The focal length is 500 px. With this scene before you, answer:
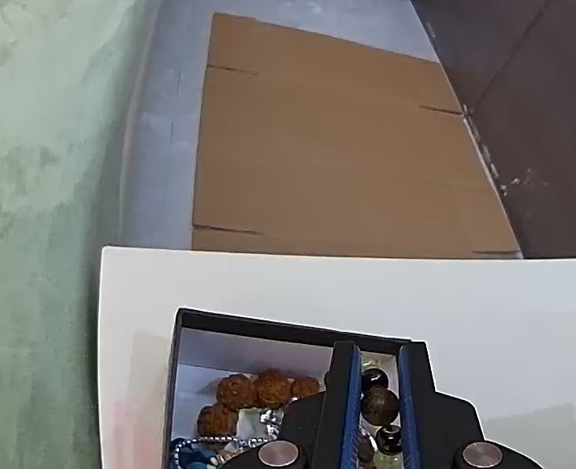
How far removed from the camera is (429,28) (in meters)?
1.424

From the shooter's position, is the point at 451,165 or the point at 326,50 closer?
the point at 451,165

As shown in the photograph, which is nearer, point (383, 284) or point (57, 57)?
point (383, 284)

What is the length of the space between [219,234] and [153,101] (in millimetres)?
332

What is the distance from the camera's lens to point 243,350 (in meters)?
0.210

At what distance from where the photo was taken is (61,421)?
20.7 cm

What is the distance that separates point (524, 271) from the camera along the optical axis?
1.093 feet

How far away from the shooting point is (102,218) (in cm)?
30.8

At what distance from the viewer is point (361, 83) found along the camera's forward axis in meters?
1.175

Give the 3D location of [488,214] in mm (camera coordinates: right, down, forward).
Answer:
(433, -43, 1019)

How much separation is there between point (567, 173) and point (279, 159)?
568 millimetres

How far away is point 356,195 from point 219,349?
2.533 ft

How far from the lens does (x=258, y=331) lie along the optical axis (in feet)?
0.661

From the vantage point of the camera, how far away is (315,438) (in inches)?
3.33

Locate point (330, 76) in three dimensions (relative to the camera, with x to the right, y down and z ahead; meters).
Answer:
(0.096, -0.378, 1.158)

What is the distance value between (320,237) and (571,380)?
0.609m

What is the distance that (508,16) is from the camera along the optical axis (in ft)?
3.462

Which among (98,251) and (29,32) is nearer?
(98,251)

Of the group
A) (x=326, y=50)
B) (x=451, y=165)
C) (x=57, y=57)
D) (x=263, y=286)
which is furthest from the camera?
(x=326, y=50)

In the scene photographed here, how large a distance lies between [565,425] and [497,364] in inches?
2.53

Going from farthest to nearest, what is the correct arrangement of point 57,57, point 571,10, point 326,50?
point 326,50 → point 571,10 → point 57,57

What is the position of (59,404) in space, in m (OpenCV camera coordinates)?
(-0.112, 0.079, 0.211)

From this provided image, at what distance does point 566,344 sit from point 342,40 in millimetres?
1141
